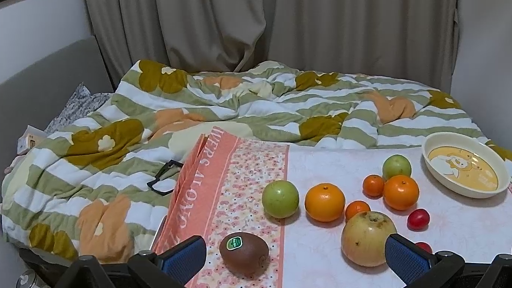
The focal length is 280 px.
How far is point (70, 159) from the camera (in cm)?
72.9
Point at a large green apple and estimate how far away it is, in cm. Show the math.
Pixel: (280, 196)
Edges: (261, 199), (299, 199)
Size in pixels = 299 - 261 = 38 px
Real size ≈ 5.3 cm
Depth = focal length * real size / size in pixels = 280 * 5.3 / 38 = 39.1 cm
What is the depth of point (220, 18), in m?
1.243
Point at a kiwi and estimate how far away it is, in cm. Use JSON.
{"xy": [244, 252], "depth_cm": 32.2}
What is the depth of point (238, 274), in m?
0.338
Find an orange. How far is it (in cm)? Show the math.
Pixel: (325, 199)
Edges: (304, 199), (345, 205)
Size in pixels = sqrt((345 - 304)^2 + (205 - 199)^2) = 41 px
Real size ≈ 5.8 cm
Depth = focal length * real size / size in pixels = 280 * 5.8 / 41 = 39.6 cm
